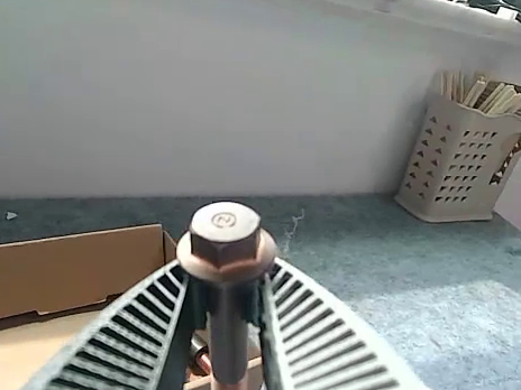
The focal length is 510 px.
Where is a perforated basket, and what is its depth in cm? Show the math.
Pixel: (465, 146)
Opposite edges: (444, 220), (482, 113)
Apparent span = √((482 - 444)² + (220 - 113)²) = 114 px
True span ≈ 15.0 cm
Distance = focal length × true span / apparent span = 510 × 15.0 / 114 = 67.1 cm
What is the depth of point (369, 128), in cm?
64.7
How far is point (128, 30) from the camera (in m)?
0.459
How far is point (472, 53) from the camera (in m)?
0.659
